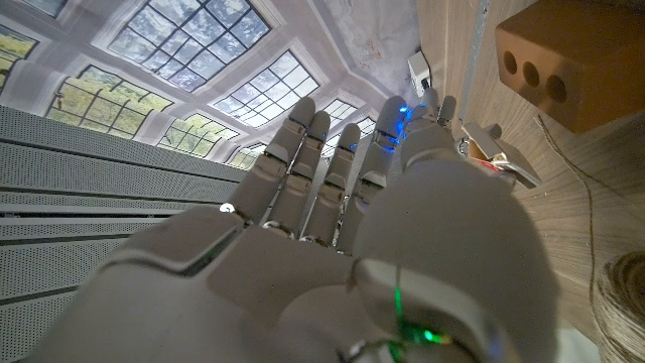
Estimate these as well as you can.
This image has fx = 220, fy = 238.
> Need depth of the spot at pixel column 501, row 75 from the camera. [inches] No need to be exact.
Its depth is about 9 inches.
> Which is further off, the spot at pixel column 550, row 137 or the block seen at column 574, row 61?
I think the spot at pixel column 550, row 137.
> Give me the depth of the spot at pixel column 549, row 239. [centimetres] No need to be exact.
Depth: 38 centimetres.
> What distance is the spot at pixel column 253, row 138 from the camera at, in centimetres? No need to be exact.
85 centimetres from the camera.
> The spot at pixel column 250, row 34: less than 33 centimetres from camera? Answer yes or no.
no
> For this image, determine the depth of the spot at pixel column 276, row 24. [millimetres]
479 millimetres or so.
